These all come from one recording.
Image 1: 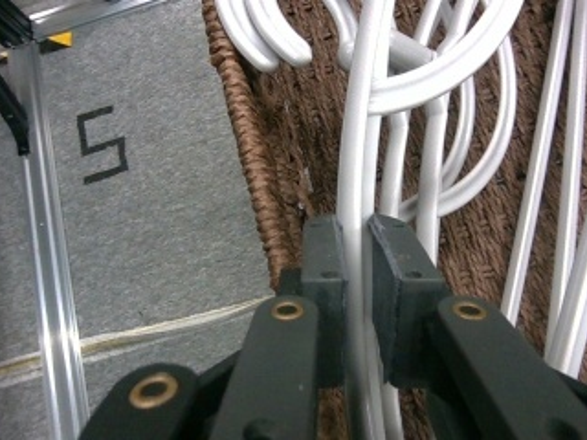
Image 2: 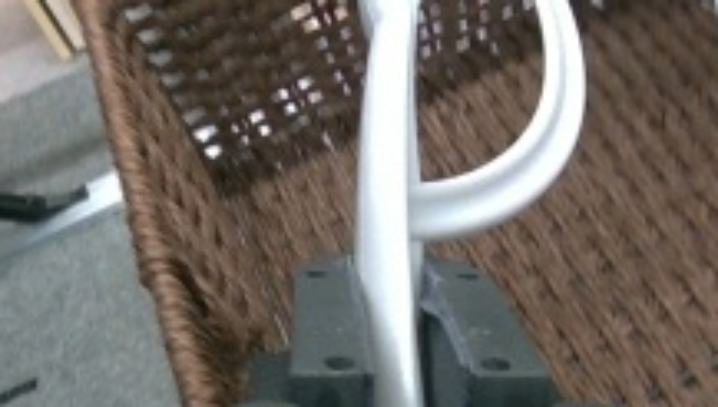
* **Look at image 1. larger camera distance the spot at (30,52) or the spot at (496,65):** spot at (30,52)
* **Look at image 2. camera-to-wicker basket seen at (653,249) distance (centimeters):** 26.9
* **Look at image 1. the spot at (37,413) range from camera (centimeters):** 94.0
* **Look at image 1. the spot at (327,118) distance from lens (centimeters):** 24.6
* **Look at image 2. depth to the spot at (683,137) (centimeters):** 29.4
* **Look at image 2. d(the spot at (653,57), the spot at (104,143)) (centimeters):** 124.3
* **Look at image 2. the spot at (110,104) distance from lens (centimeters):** 20.8
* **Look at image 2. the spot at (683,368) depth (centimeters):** 24.1
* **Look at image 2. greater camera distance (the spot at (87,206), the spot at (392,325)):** spot at (87,206)
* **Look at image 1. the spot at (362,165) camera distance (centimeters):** 9.6
